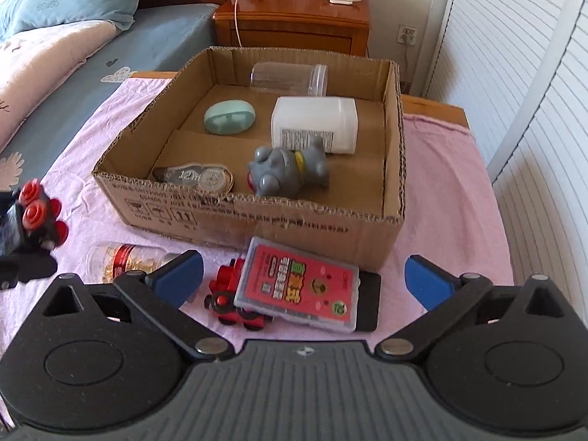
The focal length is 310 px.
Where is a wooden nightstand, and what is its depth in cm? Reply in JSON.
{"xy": [295, 25], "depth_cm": 83.9}
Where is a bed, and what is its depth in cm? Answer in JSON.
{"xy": [63, 62], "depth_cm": 60.9}
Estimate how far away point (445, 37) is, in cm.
106.7
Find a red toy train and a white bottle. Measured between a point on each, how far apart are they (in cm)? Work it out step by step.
Red toy train: pixel (228, 297), depth ≈ 21.2 cm
White bottle: pixel (316, 123), depth ≈ 29.5 cm
Gap in the image plane ≈ 15.4 cm
Depth gap = 29.5 − 21.2 = 8.3 cm
Total distance = √(gap in the image plane² + depth gap²) = √(15.4² + 8.3²) = 17.5 cm
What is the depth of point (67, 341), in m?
0.044
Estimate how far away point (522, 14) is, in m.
0.510
